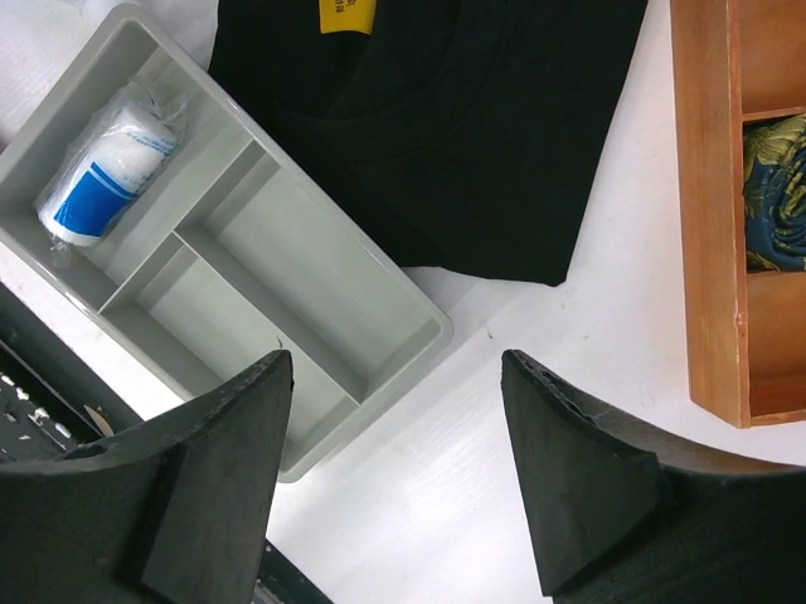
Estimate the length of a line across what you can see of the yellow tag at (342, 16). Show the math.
True size ≈ 2.7 cm
Opposite edges: (320, 16), (373, 16)
Size in the image = 373 - 320 = 53 px
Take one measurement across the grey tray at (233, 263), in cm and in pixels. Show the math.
True size ≈ 23.7 cm
Opposite edges: (45, 101), (374, 417)
Size in the image = sqrt((374 - 45)^2 + (417 - 101)^2) = 456 px
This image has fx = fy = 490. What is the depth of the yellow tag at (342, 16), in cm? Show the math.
Distance = focal length * true size / size in the image = 490 * 2.7 / 53 = 25.0 cm
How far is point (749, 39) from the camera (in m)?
0.289
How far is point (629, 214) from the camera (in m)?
0.307
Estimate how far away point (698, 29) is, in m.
0.268
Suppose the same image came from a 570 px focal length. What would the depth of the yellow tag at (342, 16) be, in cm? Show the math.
Distance = focal length * true size / size in the image = 570 * 2.7 / 53 = 29.0 cm
